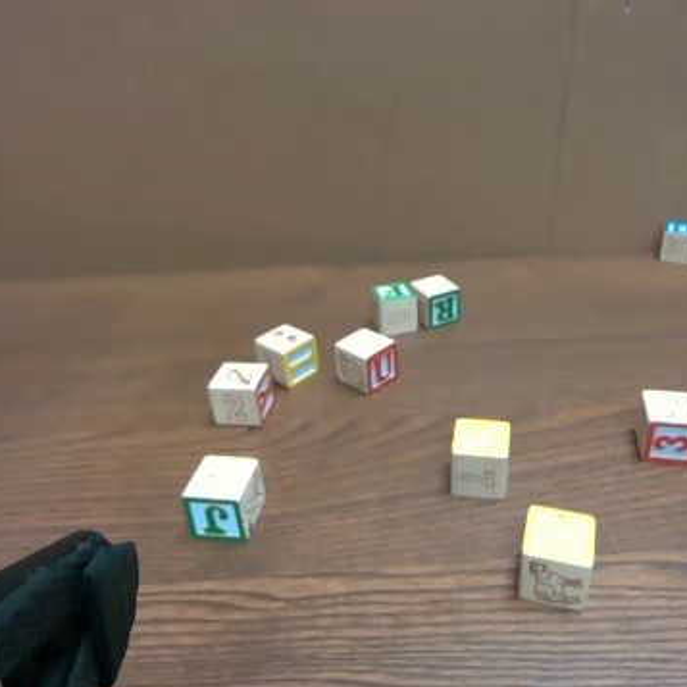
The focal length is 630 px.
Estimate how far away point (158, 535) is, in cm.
32.0
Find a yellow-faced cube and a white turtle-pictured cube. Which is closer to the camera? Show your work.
Yellow-faced cube: pixel (559, 539), depth ≈ 27.4 cm
White turtle-pictured cube: pixel (224, 491), depth ≈ 30.4 cm
Compare the depths: 27.4 < 30.4
Closer to the camera: yellow-faced cube
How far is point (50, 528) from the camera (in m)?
0.325
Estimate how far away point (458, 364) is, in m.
0.456
